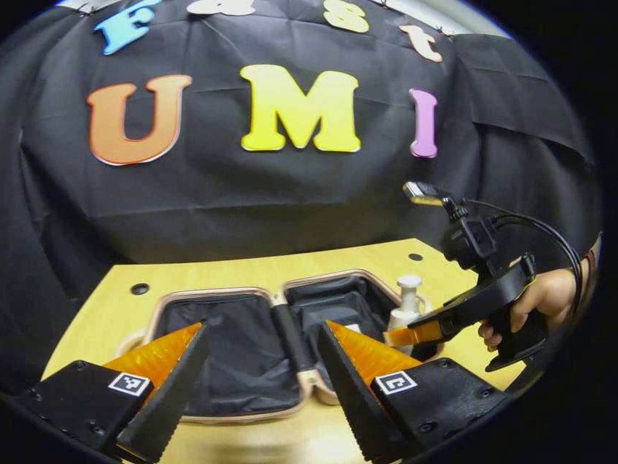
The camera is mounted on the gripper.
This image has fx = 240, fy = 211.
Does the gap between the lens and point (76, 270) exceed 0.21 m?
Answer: Yes
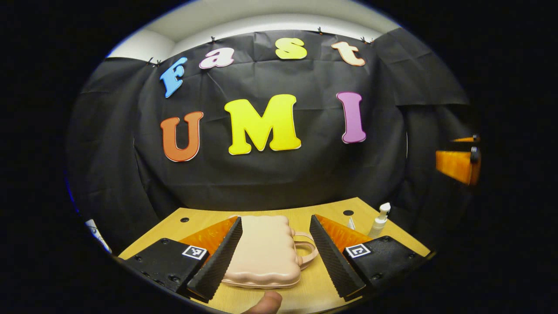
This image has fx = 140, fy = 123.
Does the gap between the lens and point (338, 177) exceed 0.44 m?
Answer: Yes
